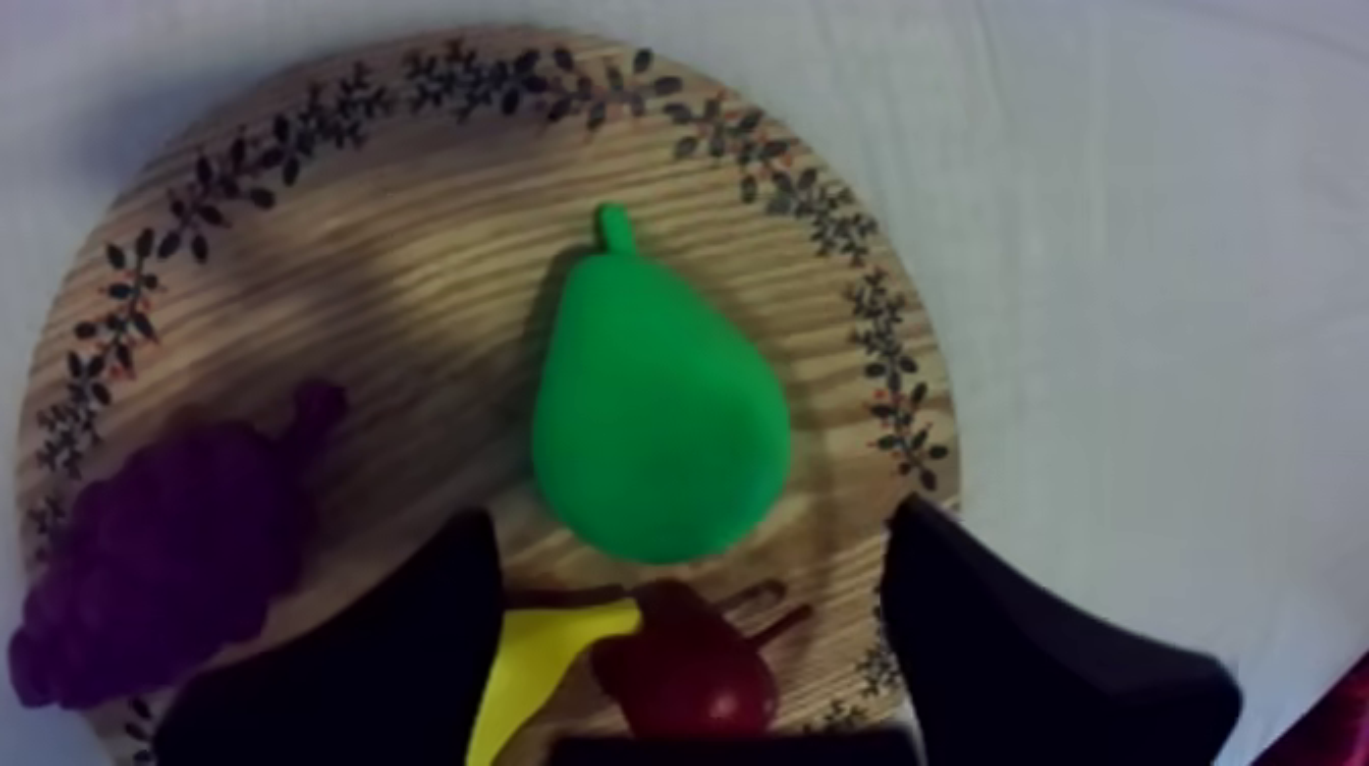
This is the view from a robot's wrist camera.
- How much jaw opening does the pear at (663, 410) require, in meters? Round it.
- 0.08 meters
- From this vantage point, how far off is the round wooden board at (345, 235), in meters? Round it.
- 0.21 meters
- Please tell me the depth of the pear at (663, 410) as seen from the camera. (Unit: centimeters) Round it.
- 20 centimeters
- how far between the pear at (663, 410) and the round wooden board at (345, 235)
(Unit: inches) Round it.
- 4 inches
